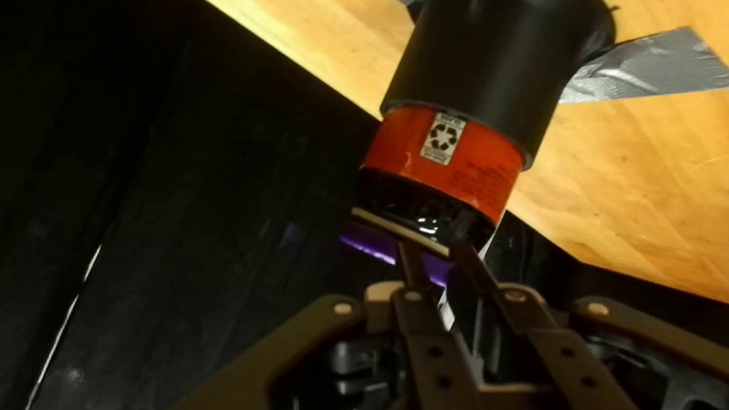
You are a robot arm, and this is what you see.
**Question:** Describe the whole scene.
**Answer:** A dark container with an orange-red label carrying a recycling symbol sits partly inside a black cylindrical holder beside a light wooden surface with a strip of silver tape on it. The jointed arms of a dark gripper reach in from the bottom, and a dark, glossy area fills the left side.

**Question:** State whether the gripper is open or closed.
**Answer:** It looks closed, or nearly so.

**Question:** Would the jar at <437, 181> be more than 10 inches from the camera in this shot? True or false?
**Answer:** false

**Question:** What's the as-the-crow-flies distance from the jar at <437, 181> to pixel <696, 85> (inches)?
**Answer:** I'd say 5.9 inches.

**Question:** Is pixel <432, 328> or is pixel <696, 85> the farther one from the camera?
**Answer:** I think pixel <696, 85>.

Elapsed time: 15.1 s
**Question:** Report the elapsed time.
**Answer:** The elapsed time is 15.1 s.

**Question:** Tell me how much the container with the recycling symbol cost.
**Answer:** The photo doesn't show what the container cost, so I can't tell.

